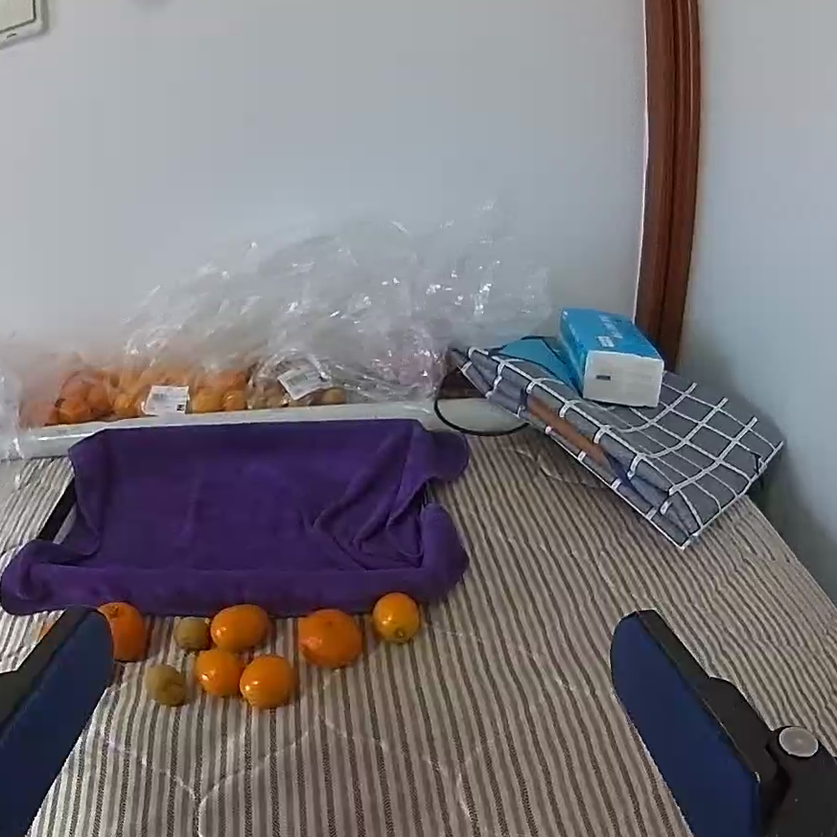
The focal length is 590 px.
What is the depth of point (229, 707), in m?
0.356
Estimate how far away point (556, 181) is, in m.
0.671
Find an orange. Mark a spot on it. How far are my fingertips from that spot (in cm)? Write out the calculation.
Where the fingertips would meet: pixel (364, 605), depth ~ 12.9 cm
Orange: pixel (326, 636), depth ~ 37.1 cm
Forward = object depth - fingertip depth = 37.1 - 12.9 = 24.2 cm
Right of the fingertips ~ -2.3 cm
Down from the fingertips ~ 8.9 cm
Distance = sqrt(forward**2 + right**2 + down**2) = sqrt(24.2**2 + (-2.3)**2 + 8.9**2) = 25.9 cm
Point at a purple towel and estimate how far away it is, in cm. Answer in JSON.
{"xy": [289, 519], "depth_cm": 50.5}
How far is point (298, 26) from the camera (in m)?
0.549
